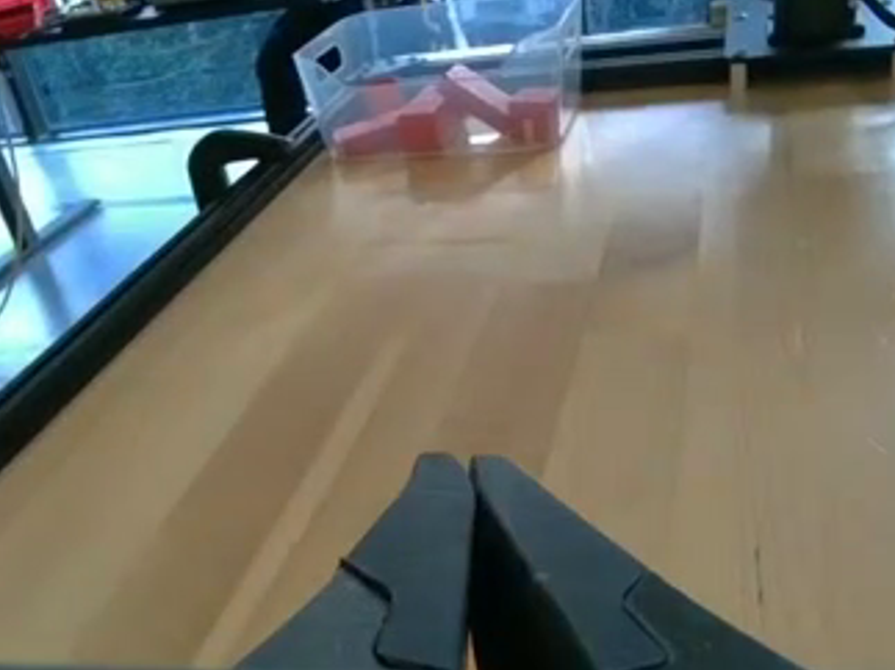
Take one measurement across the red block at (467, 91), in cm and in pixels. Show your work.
Physical size: about 5.1 cm
Edge pixels: (444, 80), (508, 112)
Size in pixels = sqrt((508 - 444)^2 + (112 - 80)^2) = 72 px
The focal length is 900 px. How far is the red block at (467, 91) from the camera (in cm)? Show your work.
Depth = focal length * physical size / size in pixels = 900 * 5.1 / 72 = 63.8 cm
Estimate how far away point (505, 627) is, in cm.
8.1
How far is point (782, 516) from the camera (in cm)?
29.0
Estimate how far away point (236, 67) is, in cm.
377.2
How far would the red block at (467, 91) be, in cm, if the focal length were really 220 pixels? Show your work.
Depth = focal length * physical size / size in pixels = 220 * 5.1 / 72 = 15.6 cm
